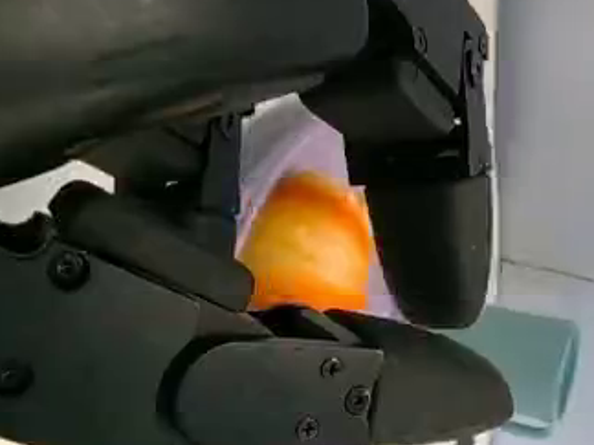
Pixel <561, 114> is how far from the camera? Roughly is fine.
Close to 57 cm.

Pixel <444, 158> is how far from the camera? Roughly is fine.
Close to 13 cm.

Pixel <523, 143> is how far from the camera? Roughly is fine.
Close to 60 cm.

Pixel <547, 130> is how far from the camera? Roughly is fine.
Close to 58 cm.

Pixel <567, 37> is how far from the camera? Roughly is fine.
Close to 54 cm.

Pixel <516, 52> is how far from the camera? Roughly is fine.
Close to 57 cm.

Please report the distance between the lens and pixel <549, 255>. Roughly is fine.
Maybe 63 cm.

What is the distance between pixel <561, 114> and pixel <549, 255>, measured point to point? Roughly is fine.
About 14 cm apart.

